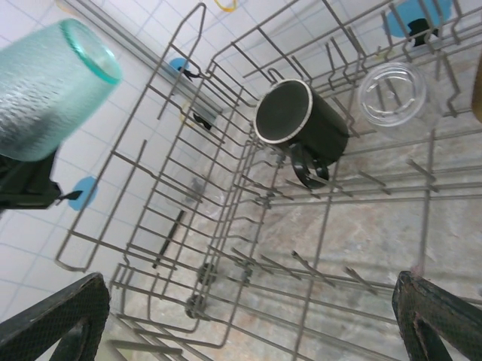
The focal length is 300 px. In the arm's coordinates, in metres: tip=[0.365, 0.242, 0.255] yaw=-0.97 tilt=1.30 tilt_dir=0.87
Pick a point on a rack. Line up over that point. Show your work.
Rack: at (243, 276)
Where the gripper would land: below the picture
Error right in the picture: about -0.208 m
Error up in the picture: about 0.137 m
Picture right, in the arm's axes = (cos(yaw), sin(yaw)) = (cos(-0.97), sin(-0.97)) = (0.565, -0.825)
Picture up, in the arm's axes = (-sin(yaw), cos(yaw)) = (0.825, 0.565)
Move = error right * picture right + error up * picture up = -0.208 * (0.565, -0.825) + 0.137 * (0.825, 0.565) = (-0.004, 0.249) m
Goal = tip + move = (0.365, 0.242) + (-0.004, 0.249) = (0.361, 0.491) m
Length of the move = sqrt((-0.004)^2 + 0.249^2) = 0.249 m
Lined up before the move (within 0.02 m)? 0.249 >= 0.02, so no
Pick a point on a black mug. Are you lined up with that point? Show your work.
Black mug: at (295, 120)
Where the gripper would land: below the picture
Error right in the picture: about -0.032 m
Error up in the picture: about 0.226 m
Picture right, in the arm's axes = (cos(yaw), sin(yaw)) = (cos(-0.97), sin(-0.97)) = (0.565, -0.825)
Picture up, in the arm's axes = (-sin(yaw), cos(yaw)) = (0.825, 0.565)
Move = error right * picture right + error up * picture up = -0.032 * (0.565, -0.825) + 0.226 * (0.825, 0.565) = (0.168, 0.154) m
Goal = tip + move = (0.365, 0.242) + (0.168, 0.154) = (0.533, 0.396) m
Length of the move = sqrt(0.168^2 + 0.154^2) = 0.228 m
Lined up (within 0.02 m)? 0.228 >= 0.02, so no
